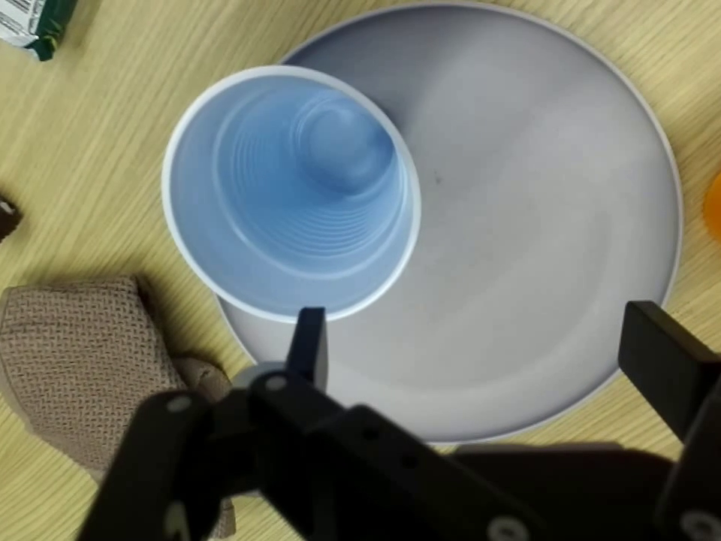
1. I need to know if the crumpled brown cloth at pixel (82, 361) is closer than 60 cm to the camera.
yes
2. I need to know if the round grey plate at pixel (524, 226) is closer than 51 cm to the camera.
yes
3. I need to know if pixel (522, 384) is closer than 70 cm to the camera.
yes
4. I need to know if pixel (706, 426) is closer than 4 cm to the camera.
no
5. I need to know if pixel (246, 403) is closer than 20 cm to the camera.
yes
6. I need to know if pixel (698, 474) is closer than 17 cm to the camera.
yes
7. Can you estimate how far the crumpled brown cloth at pixel (82, 361) is from pixel (227, 296)?
The actual distance between pixel (227, 296) and the crumpled brown cloth at pixel (82, 361) is close to 18.3 cm.
8. camera to pixel (611, 95) distance pls
Measured from the camera, pixel (611, 95) is 27.0 cm away.
